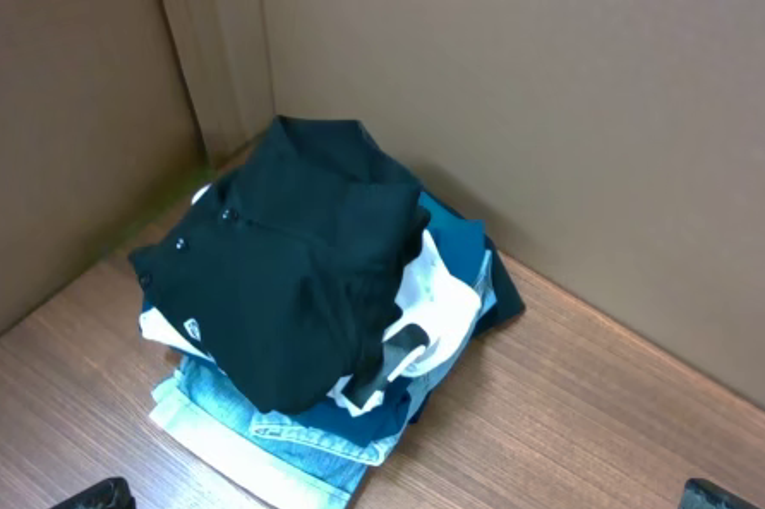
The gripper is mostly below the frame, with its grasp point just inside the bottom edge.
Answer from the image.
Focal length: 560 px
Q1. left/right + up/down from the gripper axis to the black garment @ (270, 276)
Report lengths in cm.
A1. 9.8 cm to the left, 7.7 cm down.

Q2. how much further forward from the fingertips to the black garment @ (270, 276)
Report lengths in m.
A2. 0.286 m.

